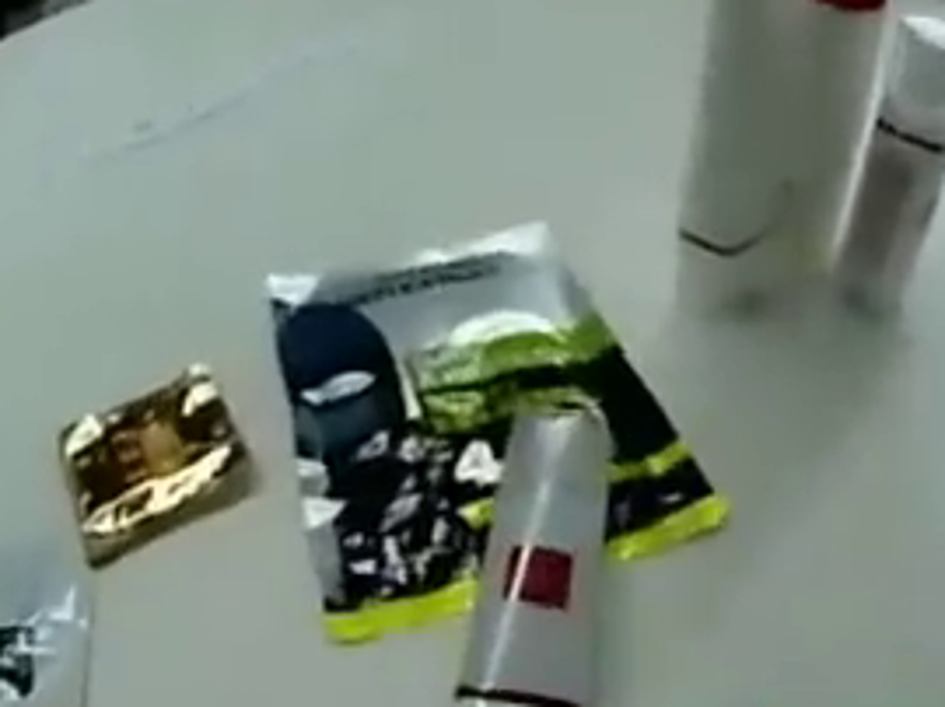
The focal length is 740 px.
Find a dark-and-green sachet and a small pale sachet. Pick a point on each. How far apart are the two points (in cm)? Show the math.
Dark-and-green sachet: at (428, 411), depth: about 24.3 cm
Small pale sachet: at (15, 638), depth: about 18.3 cm
Gap in the image plane: about 14.4 cm
Depth gap = 24.3 - 18.3 = 6.0 cm
Total distance = sqrt(gap in the image plane^2 + depth gap^2) = sqrt(14.4^2 + 6.0^2) = 15.6 cm
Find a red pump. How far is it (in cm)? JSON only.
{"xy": [845, 61], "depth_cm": 22.6}
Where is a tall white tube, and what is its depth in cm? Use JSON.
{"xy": [750, 43], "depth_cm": 19.8}
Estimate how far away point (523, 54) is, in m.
0.480
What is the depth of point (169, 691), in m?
0.177
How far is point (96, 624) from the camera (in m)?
0.189
